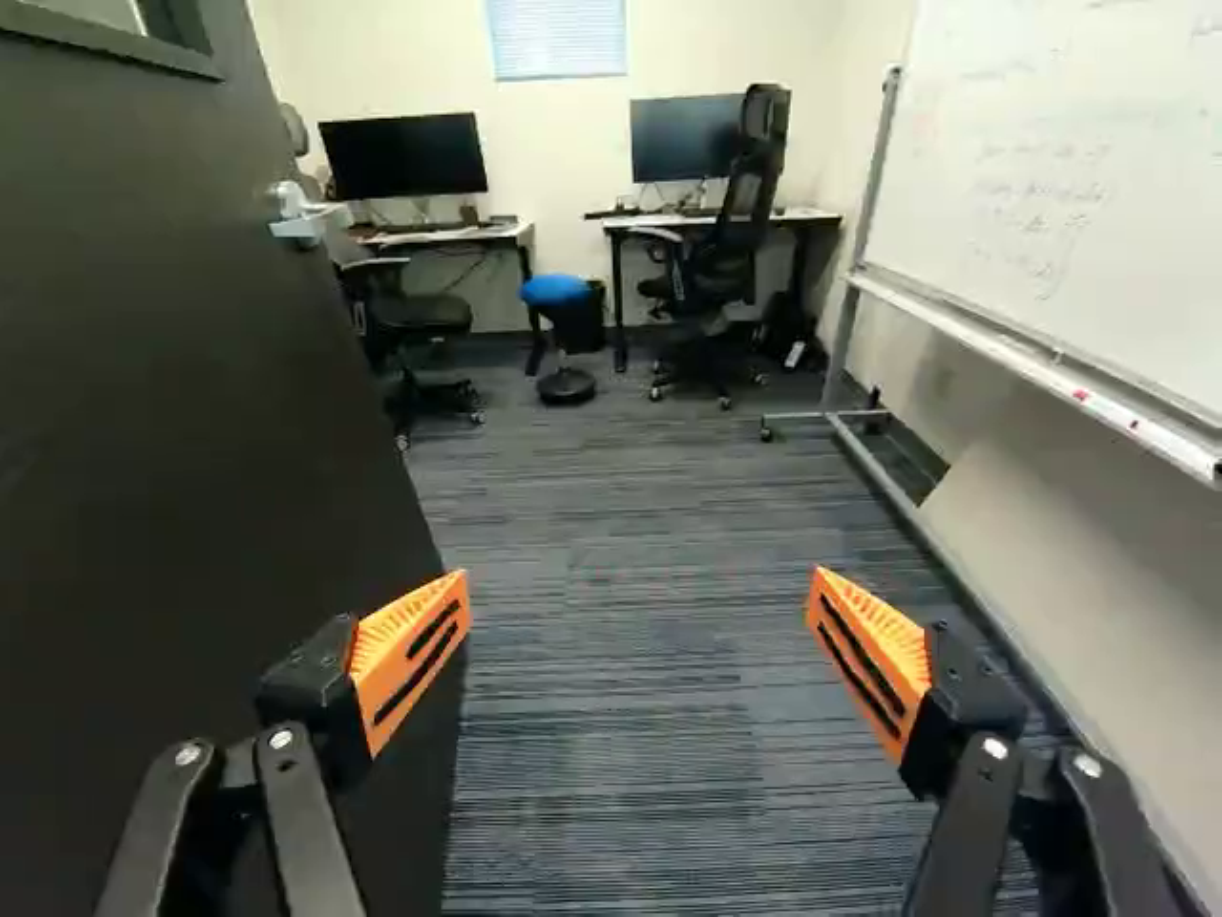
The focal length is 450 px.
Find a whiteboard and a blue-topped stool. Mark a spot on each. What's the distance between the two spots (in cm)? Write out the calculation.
Whiteboard: at (1051, 195), depth ≈ 86.2 cm
Blue-topped stool: at (569, 300), depth ≈ 206.8 cm
Difference across the image ≈ 112.5 cm
Depth difference = 206.8 − 86.2 = 120.6 cm
Total distance = √(difference across the image² + depth difference²) = √(112.5² + 120.6²) = 164.9 cm
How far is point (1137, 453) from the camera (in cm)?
84.3
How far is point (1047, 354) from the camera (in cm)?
89.6
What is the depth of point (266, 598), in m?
0.490
